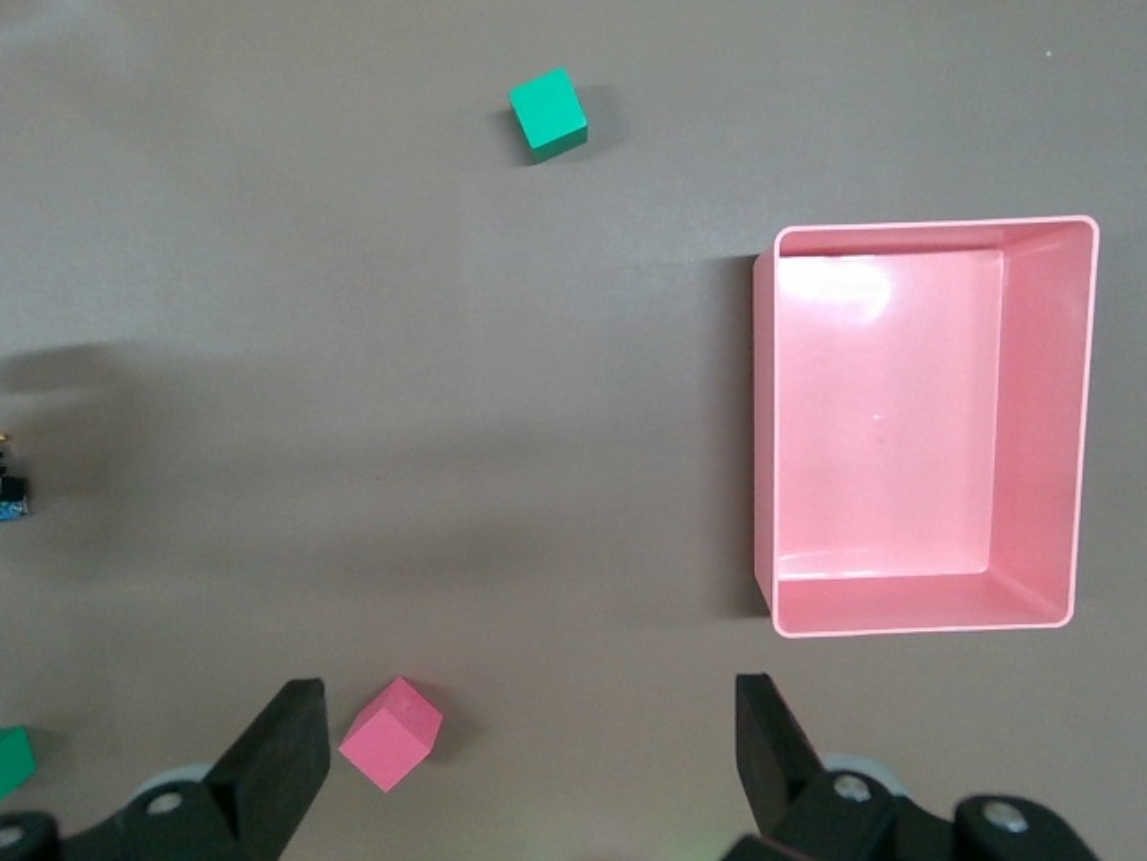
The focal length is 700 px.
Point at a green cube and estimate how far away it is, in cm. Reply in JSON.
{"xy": [547, 106], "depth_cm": 55.4}
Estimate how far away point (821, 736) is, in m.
0.678
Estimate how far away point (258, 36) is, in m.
0.585
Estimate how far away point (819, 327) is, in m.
0.620
